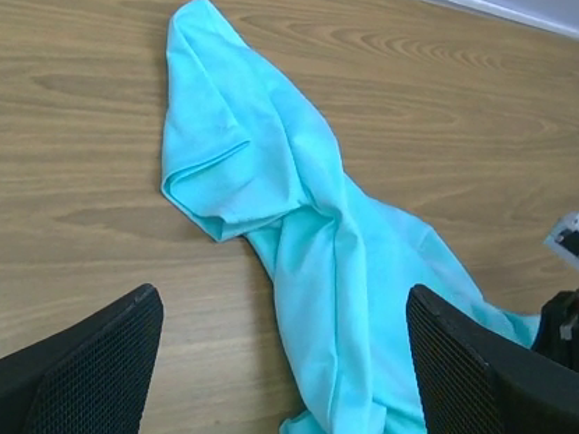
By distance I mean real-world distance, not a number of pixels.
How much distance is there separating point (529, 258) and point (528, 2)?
1.107 ft

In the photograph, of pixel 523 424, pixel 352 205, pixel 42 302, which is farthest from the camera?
pixel 352 205

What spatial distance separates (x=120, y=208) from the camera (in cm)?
36.1

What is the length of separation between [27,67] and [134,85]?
6.9 cm

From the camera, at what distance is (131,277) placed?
0.352 m

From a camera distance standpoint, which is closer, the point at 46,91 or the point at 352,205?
the point at 46,91

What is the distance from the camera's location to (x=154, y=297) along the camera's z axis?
5.73 inches

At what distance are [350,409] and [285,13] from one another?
0.333 meters

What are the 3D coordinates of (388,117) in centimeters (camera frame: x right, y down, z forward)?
(9.2, -9.2, 50.9)

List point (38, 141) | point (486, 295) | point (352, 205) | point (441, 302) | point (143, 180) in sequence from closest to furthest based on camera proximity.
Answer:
point (441, 302) → point (38, 141) → point (143, 180) → point (352, 205) → point (486, 295)

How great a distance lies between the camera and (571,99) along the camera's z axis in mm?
681

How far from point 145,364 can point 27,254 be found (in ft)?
0.735

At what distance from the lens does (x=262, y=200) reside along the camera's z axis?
0.368 metres

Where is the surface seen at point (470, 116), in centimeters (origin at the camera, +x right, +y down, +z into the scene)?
(19.1, -10.6, 57.1)

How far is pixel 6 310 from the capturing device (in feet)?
1.024

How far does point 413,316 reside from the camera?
143 millimetres

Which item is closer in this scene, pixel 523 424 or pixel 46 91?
pixel 523 424

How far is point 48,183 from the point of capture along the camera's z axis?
0.343 metres

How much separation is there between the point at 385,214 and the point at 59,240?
25.4 cm

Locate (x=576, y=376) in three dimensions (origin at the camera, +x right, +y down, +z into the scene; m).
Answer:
(0.046, 0.025, 0.084)

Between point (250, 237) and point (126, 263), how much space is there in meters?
0.087

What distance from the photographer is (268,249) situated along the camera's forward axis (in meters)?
0.390

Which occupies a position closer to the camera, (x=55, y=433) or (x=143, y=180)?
(x=55, y=433)
